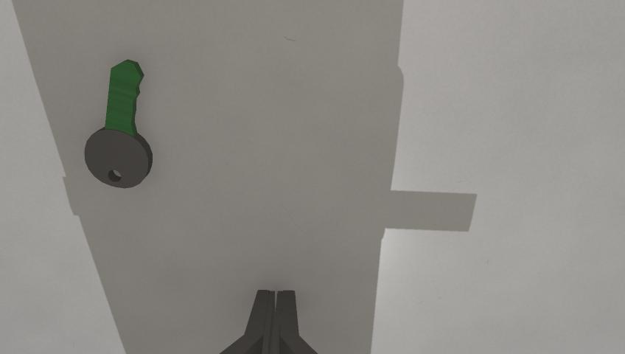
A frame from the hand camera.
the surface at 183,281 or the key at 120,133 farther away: The surface at 183,281
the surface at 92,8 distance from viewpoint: 11.0 cm
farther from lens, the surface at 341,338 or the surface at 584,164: The surface at 341,338
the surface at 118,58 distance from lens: 11.6 cm
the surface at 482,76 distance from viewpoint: 11.6 cm
